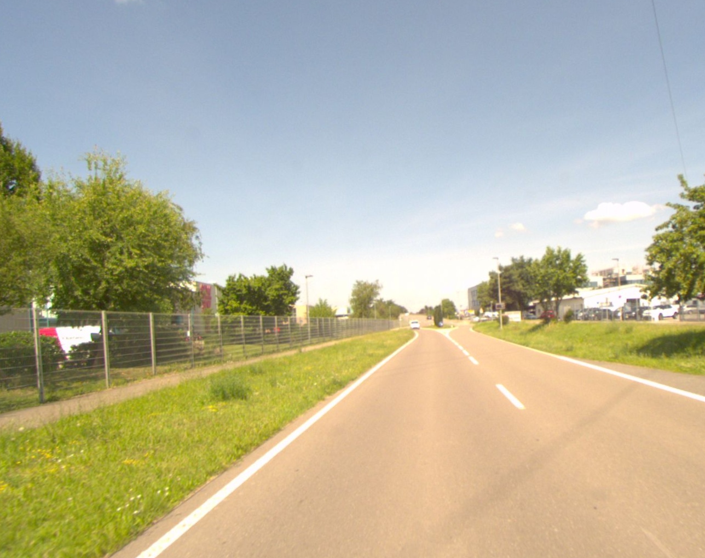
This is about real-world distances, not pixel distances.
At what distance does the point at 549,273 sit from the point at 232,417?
112ft

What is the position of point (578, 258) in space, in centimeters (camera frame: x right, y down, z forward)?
(1815, -161, 3767)

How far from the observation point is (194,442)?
7292mm

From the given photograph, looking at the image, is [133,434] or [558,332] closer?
[133,434]

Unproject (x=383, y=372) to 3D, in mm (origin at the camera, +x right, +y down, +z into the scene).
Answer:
(1112, 3045, 15937)

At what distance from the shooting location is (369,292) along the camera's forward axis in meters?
79.5

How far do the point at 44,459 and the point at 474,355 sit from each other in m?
17.3

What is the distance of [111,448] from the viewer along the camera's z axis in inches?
289

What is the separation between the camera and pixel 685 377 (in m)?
11.4

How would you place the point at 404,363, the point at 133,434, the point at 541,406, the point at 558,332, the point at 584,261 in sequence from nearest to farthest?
the point at 133,434 → the point at 541,406 → the point at 404,363 → the point at 558,332 → the point at 584,261

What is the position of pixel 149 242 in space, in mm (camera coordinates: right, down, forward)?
(-6876, -1192, 19147)

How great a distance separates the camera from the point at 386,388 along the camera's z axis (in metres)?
12.1

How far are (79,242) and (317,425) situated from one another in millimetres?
12194

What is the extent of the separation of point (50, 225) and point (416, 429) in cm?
1415

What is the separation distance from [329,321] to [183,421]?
3313 centimetres

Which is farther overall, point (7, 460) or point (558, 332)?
point (558, 332)

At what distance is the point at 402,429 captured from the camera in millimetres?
7445

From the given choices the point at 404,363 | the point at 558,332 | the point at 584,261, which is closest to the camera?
the point at 404,363

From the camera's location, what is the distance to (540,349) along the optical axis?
22.6 meters

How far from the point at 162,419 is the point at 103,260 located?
391 inches

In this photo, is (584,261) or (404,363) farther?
(584,261)

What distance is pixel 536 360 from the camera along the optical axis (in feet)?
57.7

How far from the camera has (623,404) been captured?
8.31 metres
